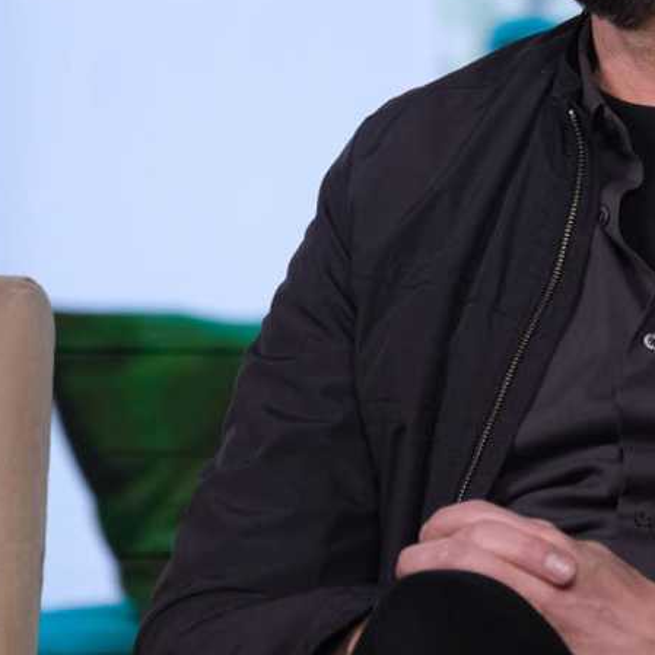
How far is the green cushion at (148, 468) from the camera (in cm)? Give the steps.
Edge pixels: (139, 311), (139, 608)
True size ≈ 19.2 cm
Size in pixels = 608 − 311 = 297 px
Focal length ≈ 13980 px
Depth = focal length × true size ÷ size in pixels = 13980 × 19.2 ÷ 297 = 903.8 cm
